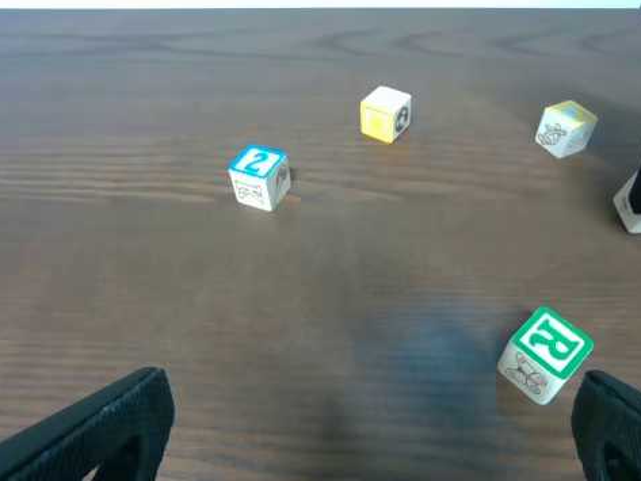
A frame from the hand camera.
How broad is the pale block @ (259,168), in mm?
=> 43 millimetres.
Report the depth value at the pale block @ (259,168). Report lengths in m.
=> 0.287 metres.
